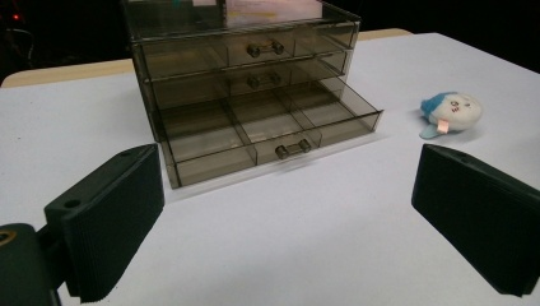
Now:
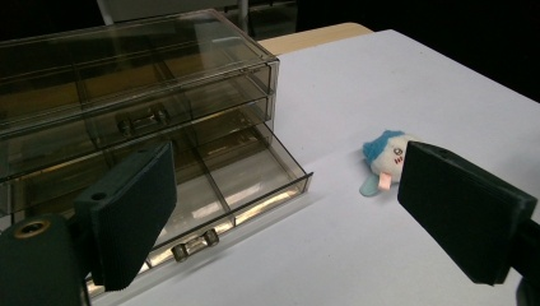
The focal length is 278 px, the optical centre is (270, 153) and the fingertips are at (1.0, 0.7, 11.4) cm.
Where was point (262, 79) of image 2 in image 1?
[343, 39]
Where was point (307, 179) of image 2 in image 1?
[378, 115]
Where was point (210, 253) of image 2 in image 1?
[302, 161]
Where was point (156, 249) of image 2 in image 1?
[264, 141]
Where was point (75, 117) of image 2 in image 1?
[204, 37]
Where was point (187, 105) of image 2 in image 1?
[293, 43]
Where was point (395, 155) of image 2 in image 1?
[452, 106]
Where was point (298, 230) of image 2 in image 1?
[370, 154]
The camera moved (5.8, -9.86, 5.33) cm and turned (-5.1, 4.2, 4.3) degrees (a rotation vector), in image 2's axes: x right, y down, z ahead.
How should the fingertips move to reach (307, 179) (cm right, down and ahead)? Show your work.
Match in image 1: (378, 115)
Lens distortion: small
Corrected for the turn = (378, 115) rotated by (5.1, -4.2, -4.3) degrees = (353, 83)
Shift in y = 83 - 179 = -96 px
Pixels from centre = 83 - 153 = -70 px
Depth = (focal length * move down - pixels from centre * move ahead) / shift = (278 * (-9.86) - (-70) * 5.33) / (-96) = (-2741.08 - (-373.1)) / (-96) = -2367.98 / (-96) = 24.7 cm
Right of the camera = (x - centre x) * depth / focal length = (307 - 270) * 24.7 / 278 = 3.3 cm
Down from the camera = (y - centre y) * depth / focal length = (179 - 153) * 24.7 / 278 = 2.3 cm
From the fingertips = (right, down, depth) - fingertips = (3.3, 2.3, 24.7) - (1.0, 0.7, 11.4) = (2.3, 1.6, 13.3) cm
Between the fingers? no
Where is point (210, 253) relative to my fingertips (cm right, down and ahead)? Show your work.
Match in image 1: (302, 161)
Lens distortion: small
Corrected for the turn = (302, 161) rotated by (5.1, -4.2, -4.3) degrees = (281, 135)
Shift in y = 135 - 253 = -118 px
Pixels from centre = 135 - 153 = -18 px
Depth = (focal length * move down - pixels from centre * move ahead) / shift = (278 * (-9.86) - (-18) * 5.33) / (-118) = (-2741.08 - (-95.94)) / (-118) = -2645.14 / (-118) = 22.4 cm
Right of the camera = (x - centre x) * depth / focal length = (210 - 270) * 22.4 / 278 = -4.8 cm
Down from the camera = (y - centre y) * depth / focal length = (253 - 153) * 22.4 / 278 = 8.1 cm
From the fingertips = (right, down, depth) - fingertips = (-4.8, 8.1, 22.4) - (1.0, 0.7, 11.4) = (-5.8, 7.4, 11.0) cm
Between the fingers? no
